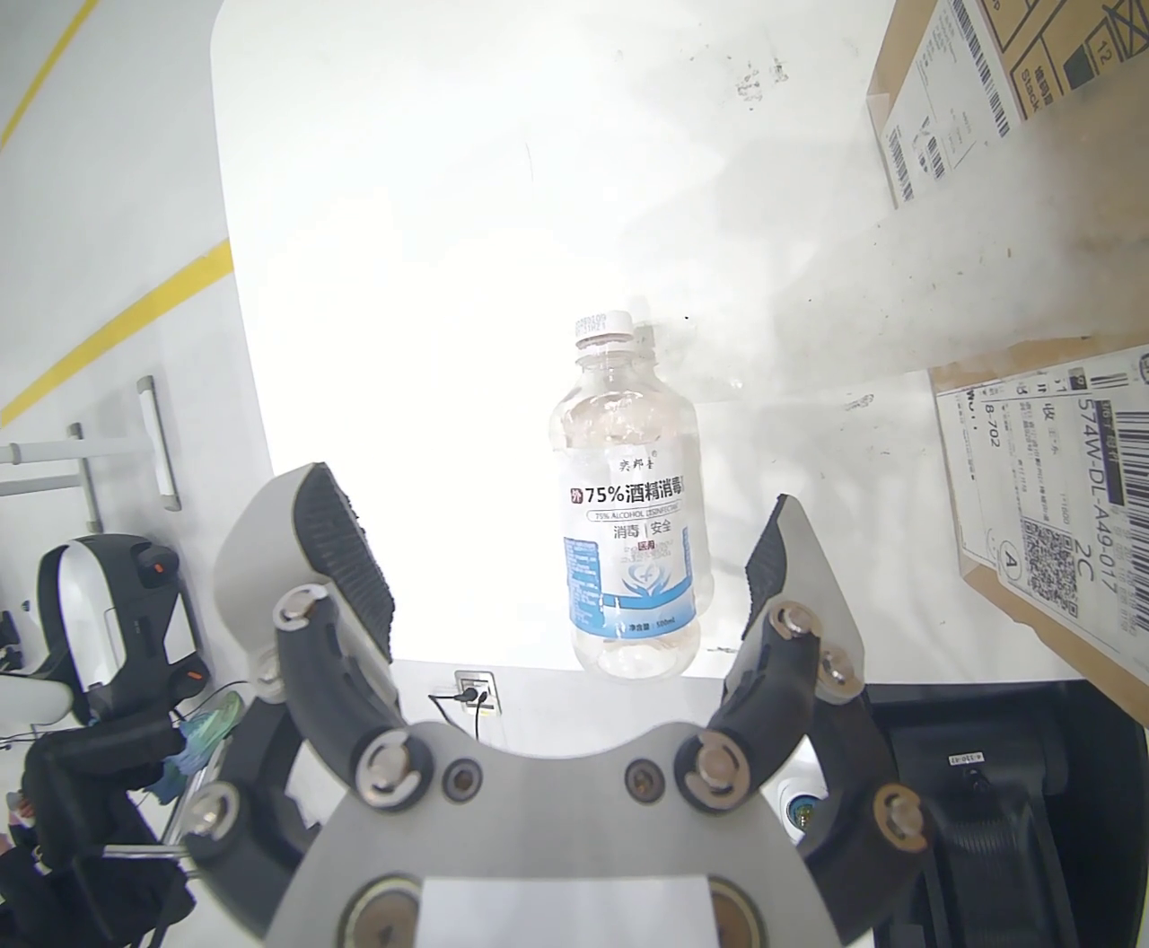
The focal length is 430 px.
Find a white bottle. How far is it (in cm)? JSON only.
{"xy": [640, 514], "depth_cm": 19.1}
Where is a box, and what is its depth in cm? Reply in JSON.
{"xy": [1015, 429], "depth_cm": 13.1}
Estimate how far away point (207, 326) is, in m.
1.240
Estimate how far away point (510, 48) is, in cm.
23.9
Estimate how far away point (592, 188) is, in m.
0.235
